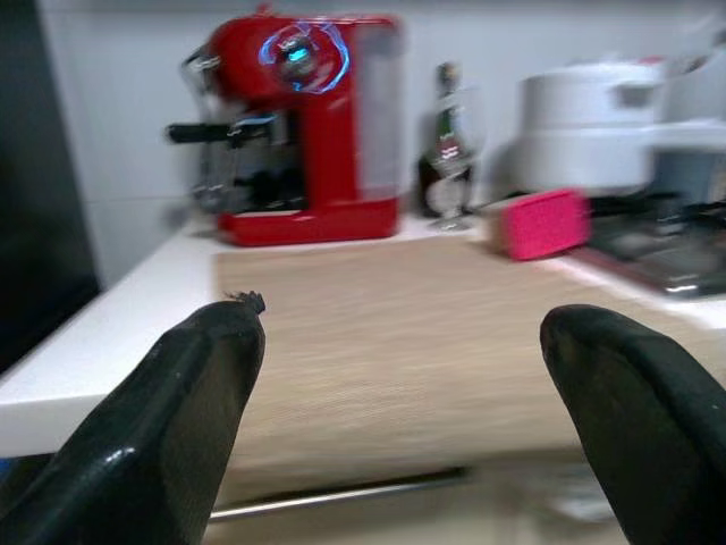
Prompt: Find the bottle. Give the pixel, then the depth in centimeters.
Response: column 438, row 158, 65 centimeters

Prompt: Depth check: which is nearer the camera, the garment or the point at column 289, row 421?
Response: I can't see the garment here.

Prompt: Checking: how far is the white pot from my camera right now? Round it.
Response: 59 centimeters

